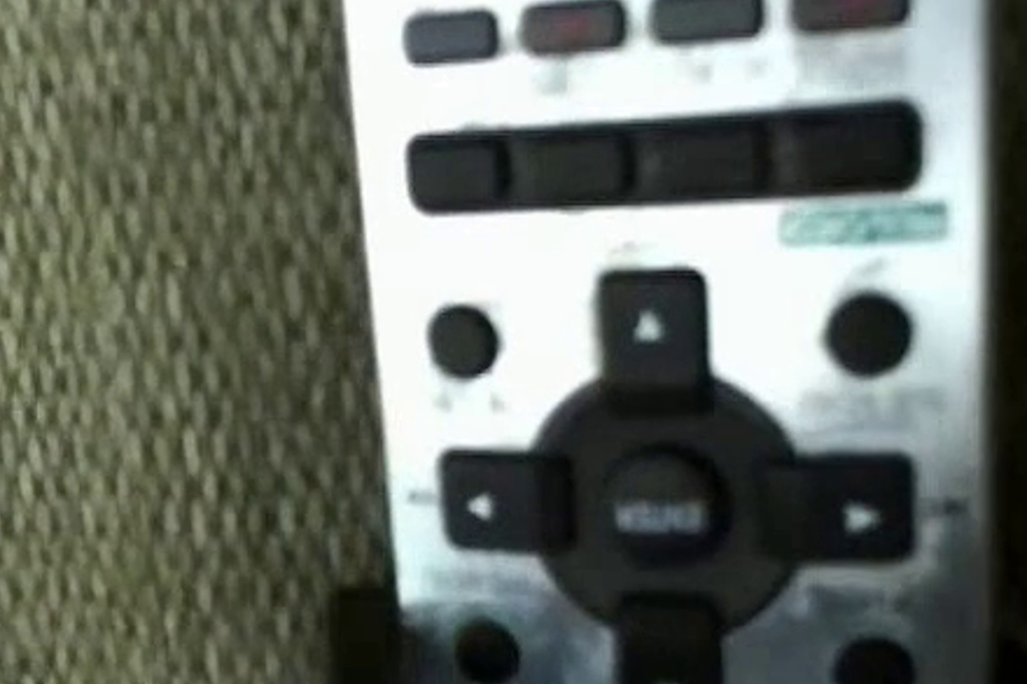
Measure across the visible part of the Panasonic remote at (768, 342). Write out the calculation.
Actual span ≈ 4.9 cm
Edges: (376, 343), (983, 342)
Span in pixels = √((983 − 376)² + (343 − 342)²) = 607 px
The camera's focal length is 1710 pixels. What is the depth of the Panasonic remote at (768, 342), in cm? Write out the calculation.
Depth = focal length × actual span / span in pixels = 1710 × 4.9 / 607 = 13.8 cm
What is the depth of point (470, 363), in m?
0.143
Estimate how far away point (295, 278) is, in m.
0.165
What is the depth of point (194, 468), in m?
0.171
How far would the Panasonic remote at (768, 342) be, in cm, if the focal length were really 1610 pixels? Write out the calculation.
Depth = focal length × actual span / span in pixels = 1610 × 4.9 / 607 = 13.0 cm
